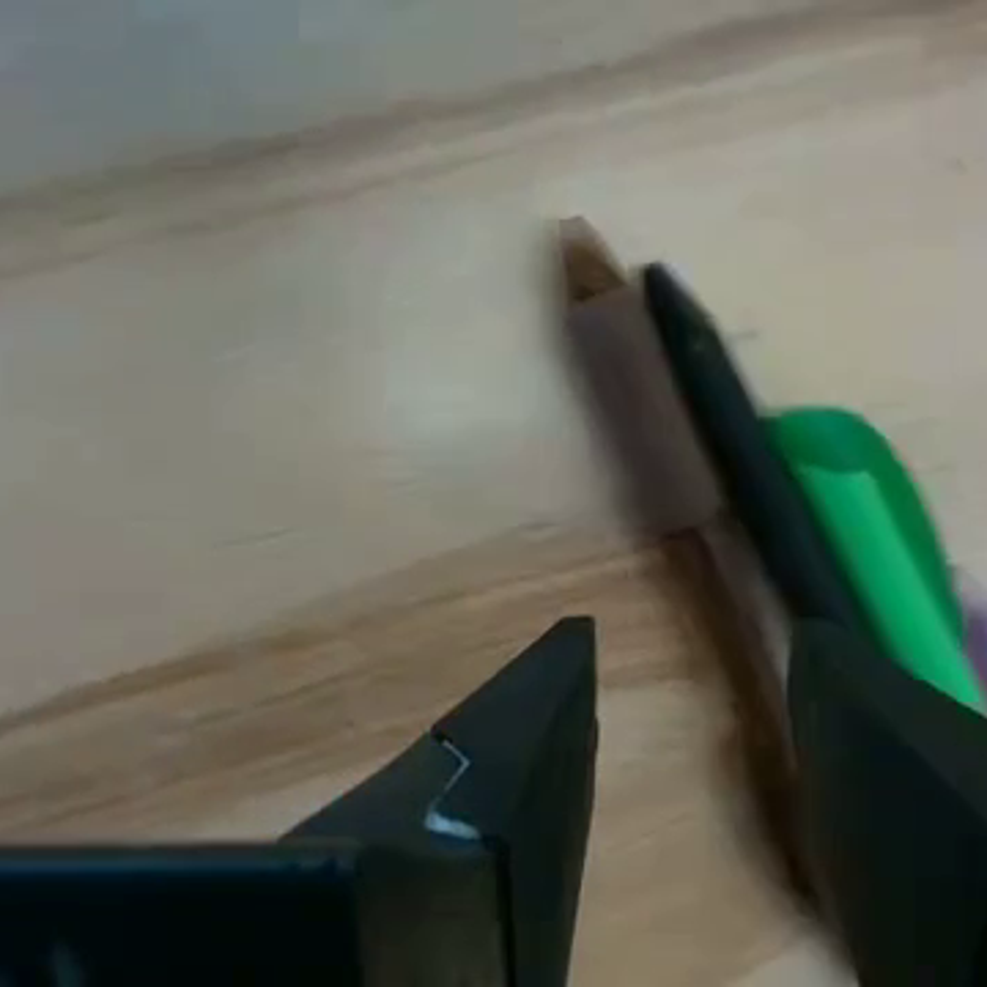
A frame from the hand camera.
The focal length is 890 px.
Does the ray from the fingers go within 30 mm of the brown pencil near (651, 440)?
yep

In the camera's picture, would you move the gripper up or down to point at the dark pen near (730, 451)? Answer in a sentence.
Going by the hand-eye camera, the hand must shift toward the dark pen near (730, 451) up.

Is the gap between the fingertips and the green marker near (867, 546) smaller than 28 mm?
nope

